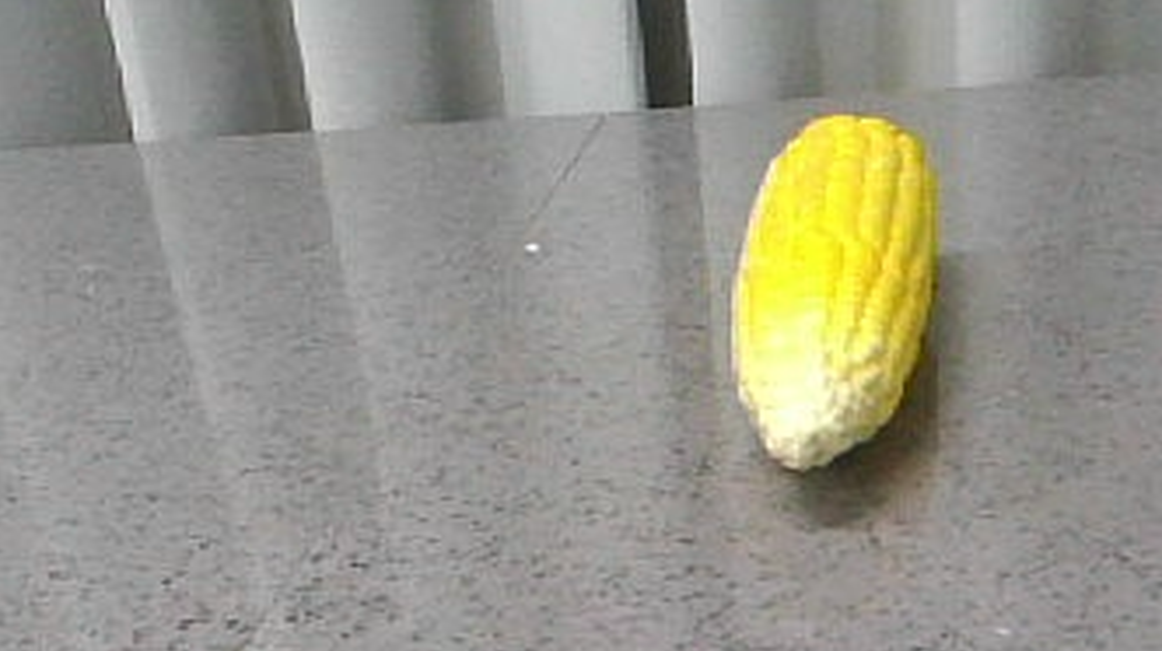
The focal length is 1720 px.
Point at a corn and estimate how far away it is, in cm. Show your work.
Location: (834, 271)
Endpoints: (741, 278), (927, 309)
Apparent span = √((927 - 741)² + (309 - 278)²) = 189 px
Real span ≈ 4.5 cm
Distance = focal length × real span / apparent span = 1720 × 4.5 / 189 = 41.0 cm
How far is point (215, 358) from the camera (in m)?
0.51
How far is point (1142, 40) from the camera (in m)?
0.74
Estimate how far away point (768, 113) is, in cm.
73.0
